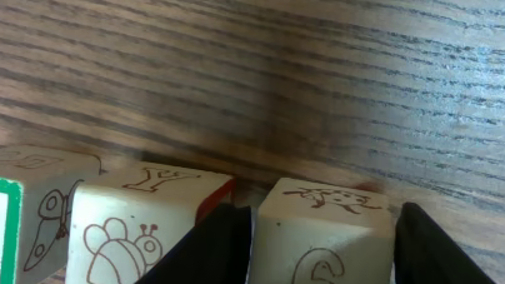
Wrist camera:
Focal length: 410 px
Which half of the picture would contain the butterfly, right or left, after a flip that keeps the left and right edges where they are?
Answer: left
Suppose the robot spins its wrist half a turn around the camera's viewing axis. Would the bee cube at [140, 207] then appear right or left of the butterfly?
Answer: left
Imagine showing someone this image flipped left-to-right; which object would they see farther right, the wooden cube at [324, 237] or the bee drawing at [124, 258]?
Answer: the bee drawing
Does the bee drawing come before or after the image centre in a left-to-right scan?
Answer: before
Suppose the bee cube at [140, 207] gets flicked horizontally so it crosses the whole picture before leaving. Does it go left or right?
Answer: right
